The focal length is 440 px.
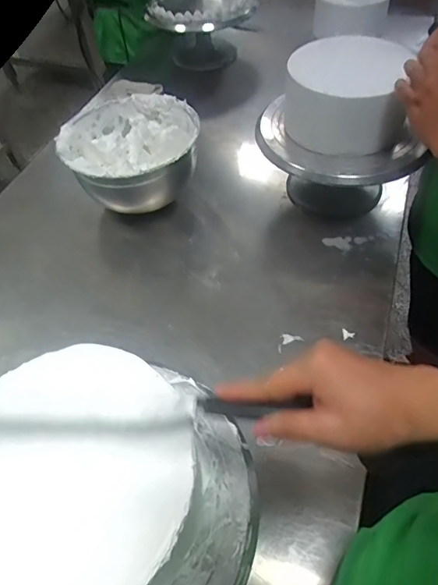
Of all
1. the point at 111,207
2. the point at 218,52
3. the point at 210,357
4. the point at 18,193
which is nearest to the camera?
the point at 210,357

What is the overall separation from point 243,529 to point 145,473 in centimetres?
11.9

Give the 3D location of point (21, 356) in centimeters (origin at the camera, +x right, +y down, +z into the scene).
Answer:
(-30.0, 9.8, 66.1)

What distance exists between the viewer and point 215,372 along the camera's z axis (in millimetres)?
615

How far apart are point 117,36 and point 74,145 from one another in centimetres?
59.8

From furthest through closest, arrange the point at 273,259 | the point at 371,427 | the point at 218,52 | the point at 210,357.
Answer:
the point at 218,52, the point at 273,259, the point at 210,357, the point at 371,427

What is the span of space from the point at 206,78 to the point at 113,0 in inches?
12.13

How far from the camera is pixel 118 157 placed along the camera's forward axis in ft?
2.679

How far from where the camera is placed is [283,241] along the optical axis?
2.398 ft

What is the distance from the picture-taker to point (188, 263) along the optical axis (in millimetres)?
750

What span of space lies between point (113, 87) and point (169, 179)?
0.445 meters

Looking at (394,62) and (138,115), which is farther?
(138,115)

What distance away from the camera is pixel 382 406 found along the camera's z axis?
0.887 feet

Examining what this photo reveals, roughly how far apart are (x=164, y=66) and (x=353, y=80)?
65.1 cm

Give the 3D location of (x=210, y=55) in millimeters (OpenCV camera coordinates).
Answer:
(-21, -601, 1105)

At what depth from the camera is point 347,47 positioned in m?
0.680

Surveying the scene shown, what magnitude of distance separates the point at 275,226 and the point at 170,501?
53.1 cm

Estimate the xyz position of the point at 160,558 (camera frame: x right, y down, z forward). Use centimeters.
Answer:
(-3.9, 17.6, 28.9)

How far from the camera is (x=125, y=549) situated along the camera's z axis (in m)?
0.299

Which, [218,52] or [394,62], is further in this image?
[218,52]

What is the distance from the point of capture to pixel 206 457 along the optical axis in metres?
0.420

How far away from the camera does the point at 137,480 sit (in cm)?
32.5

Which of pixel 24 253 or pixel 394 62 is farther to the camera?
pixel 24 253
